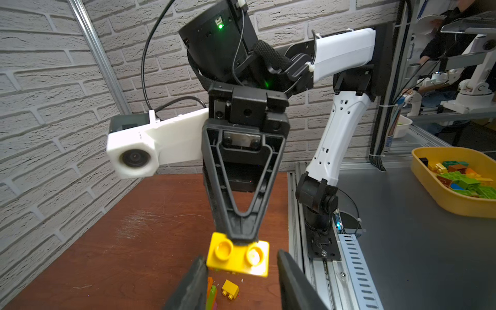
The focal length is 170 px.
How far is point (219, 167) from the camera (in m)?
0.121
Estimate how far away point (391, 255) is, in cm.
38.6
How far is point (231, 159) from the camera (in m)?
0.140
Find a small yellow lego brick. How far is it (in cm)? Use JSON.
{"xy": [230, 257], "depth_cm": 8.9}
